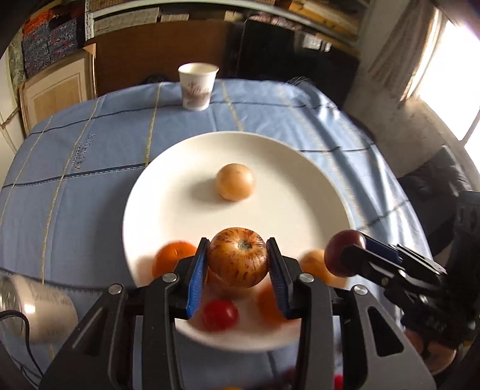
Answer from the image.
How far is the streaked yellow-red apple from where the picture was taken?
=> Close to 9.7 cm.
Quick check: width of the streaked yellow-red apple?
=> 3.4 cm or so.
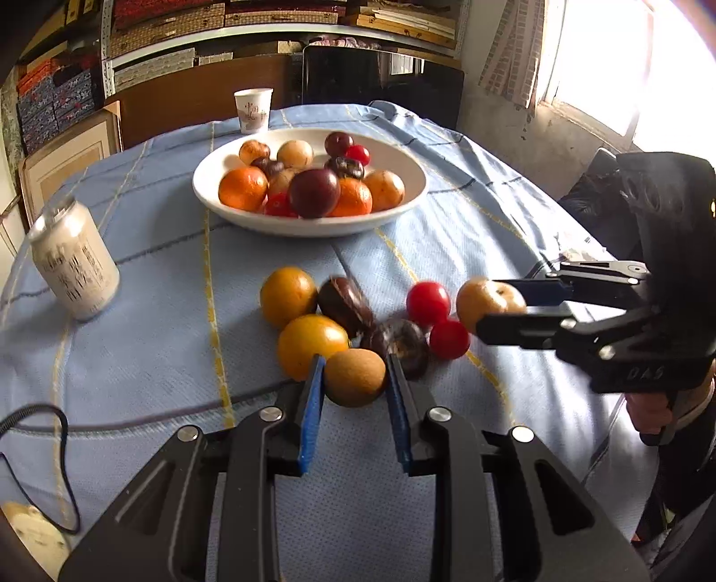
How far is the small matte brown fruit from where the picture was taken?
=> Close to 10.5 cm.
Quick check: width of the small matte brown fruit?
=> 2.5 cm or so.
